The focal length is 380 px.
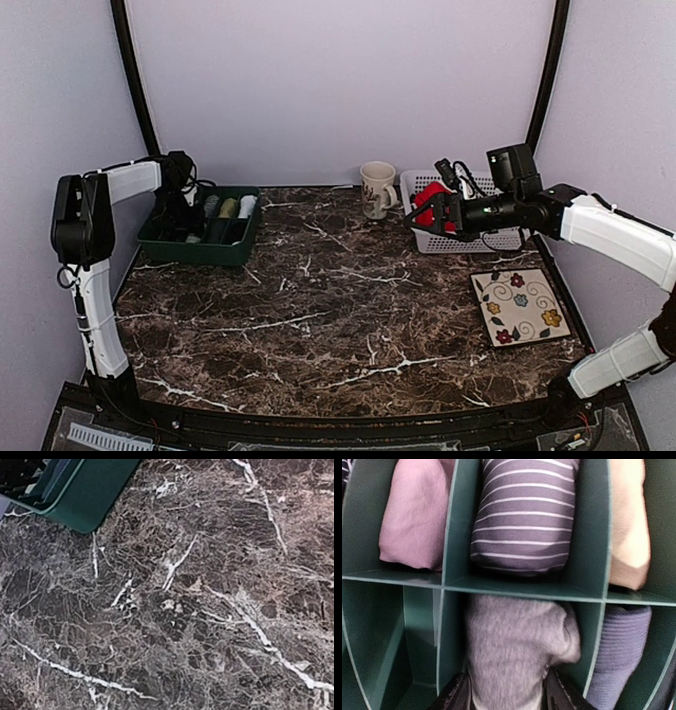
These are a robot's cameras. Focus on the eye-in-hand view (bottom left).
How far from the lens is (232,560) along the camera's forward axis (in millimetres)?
372

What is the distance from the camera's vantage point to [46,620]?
49.9 cm

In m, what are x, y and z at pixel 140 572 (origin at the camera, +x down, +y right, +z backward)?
(-0.013, -0.031, -0.435)

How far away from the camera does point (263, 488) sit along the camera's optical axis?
0.385 meters

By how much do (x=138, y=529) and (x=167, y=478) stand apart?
0.078m

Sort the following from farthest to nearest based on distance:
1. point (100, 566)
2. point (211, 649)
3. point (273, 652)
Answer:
1. point (100, 566)
2. point (211, 649)
3. point (273, 652)

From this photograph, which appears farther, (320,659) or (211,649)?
(211,649)

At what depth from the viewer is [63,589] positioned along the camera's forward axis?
1.655ft

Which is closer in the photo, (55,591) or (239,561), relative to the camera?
(239,561)

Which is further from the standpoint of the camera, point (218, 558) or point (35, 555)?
point (35, 555)

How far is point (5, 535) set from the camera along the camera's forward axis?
2.208 ft

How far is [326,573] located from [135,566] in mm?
221

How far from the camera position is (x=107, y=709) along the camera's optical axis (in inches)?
15.10

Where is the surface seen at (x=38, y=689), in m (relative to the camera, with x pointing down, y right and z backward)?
(0.136, -0.167, -0.456)

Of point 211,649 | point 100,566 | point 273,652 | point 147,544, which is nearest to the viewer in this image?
point 273,652

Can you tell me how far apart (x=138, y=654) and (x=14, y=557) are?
350mm

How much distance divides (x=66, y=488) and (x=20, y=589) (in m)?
0.212

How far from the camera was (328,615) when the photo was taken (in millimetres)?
298

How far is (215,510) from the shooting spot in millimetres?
409

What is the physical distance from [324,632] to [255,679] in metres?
0.072

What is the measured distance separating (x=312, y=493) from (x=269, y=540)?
2.56 inches

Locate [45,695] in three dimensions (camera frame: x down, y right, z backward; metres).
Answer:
(0.139, -0.153, -0.443)

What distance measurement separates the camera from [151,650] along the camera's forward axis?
15.07 inches
